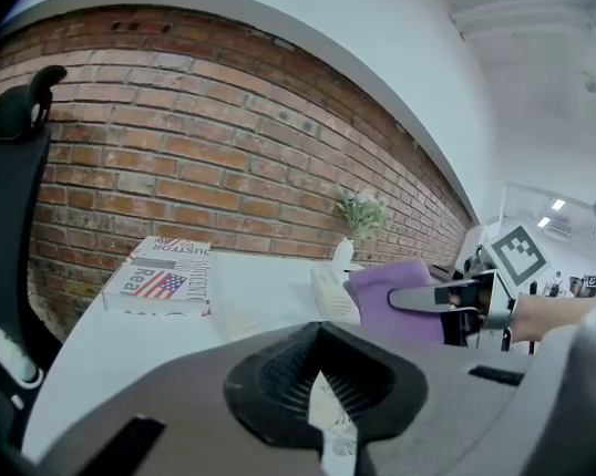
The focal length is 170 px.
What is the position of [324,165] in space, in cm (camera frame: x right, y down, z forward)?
(8.8, -25.6, 55.7)

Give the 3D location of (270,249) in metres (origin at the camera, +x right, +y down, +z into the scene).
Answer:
(-0.093, 0.040, 0.571)

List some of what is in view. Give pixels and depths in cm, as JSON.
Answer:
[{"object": "purple cloth", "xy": [379, 288], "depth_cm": 20.0}]

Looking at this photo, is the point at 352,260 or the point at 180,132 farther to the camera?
the point at 352,260

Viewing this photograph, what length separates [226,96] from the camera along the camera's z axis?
375mm

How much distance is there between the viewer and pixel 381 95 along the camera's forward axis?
46.2 centimetres

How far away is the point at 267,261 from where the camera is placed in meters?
0.525

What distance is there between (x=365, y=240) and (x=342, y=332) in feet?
2.390

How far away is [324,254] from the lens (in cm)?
67.1

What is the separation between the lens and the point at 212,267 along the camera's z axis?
0.399 metres

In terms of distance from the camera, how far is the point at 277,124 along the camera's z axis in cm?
45.5

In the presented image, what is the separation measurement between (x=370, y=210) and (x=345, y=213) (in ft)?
0.312

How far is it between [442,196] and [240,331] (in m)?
1.495

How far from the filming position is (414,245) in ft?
3.238

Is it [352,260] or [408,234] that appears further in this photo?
[408,234]

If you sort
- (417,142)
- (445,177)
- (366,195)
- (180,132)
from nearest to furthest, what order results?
(180,132) → (366,195) → (417,142) → (445,177)

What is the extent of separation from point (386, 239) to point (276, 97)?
801mm

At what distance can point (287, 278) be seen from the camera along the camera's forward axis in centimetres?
44.9
